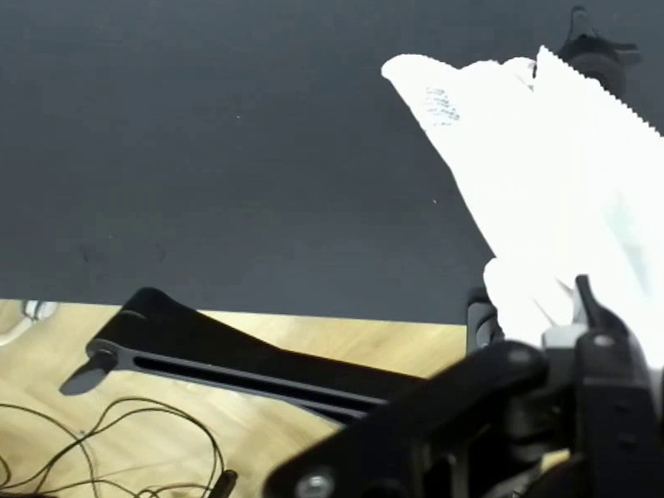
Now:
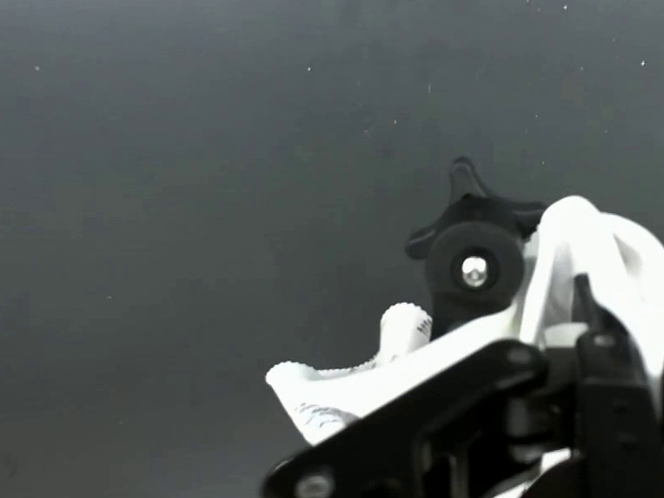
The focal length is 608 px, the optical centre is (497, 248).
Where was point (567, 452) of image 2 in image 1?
moved
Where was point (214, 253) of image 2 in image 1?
[326, 81]
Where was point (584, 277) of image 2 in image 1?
moved
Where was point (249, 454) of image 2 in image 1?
[348, 253]
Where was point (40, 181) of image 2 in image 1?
[181, 9]
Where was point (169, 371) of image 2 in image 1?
[286, 180]
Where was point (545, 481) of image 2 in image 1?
on the gripper
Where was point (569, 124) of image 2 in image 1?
out of view
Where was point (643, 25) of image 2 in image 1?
out of view
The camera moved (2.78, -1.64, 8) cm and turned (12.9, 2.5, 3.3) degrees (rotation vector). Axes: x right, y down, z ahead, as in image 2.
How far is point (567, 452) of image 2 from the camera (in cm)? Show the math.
Same point in image 1: it moved, so can't triangulate
Estimated depth ≈ 12.7 cm
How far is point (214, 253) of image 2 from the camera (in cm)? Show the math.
Same point in image 1: (326, 81)
Lens distortion: small
Corrected for the turn = (326, 81) rotated by (-12.9, -2.5, -3.3) degrees = (298, 231)
Parallax in x = 298 - 214 = 84 px
Pixels from centre = 298 - 497 = -199 px
Depth = (focal length * move right - pixels from centre * move ahead) / parallax = (608 * 2.78 - (-199) * 8) / 84 = (1690.24 - (-1592)) / 84 = 3282.24 / 84 = 39.1 cm
